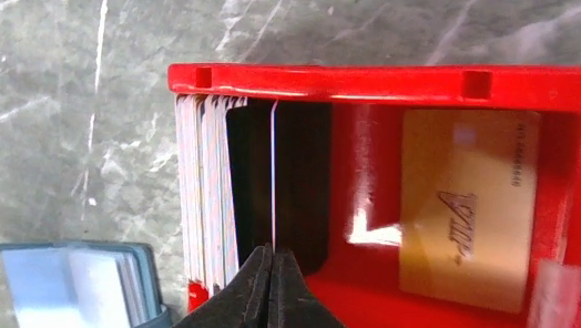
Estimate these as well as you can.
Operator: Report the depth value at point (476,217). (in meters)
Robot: about 0.196m
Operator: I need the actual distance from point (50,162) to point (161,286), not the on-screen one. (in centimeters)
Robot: about 12.8cm
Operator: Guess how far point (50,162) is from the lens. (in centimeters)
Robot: about 35.2cm
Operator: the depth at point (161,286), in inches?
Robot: about 12.4in
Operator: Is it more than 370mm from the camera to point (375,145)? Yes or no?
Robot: no
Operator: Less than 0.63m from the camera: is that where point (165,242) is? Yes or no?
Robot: yes
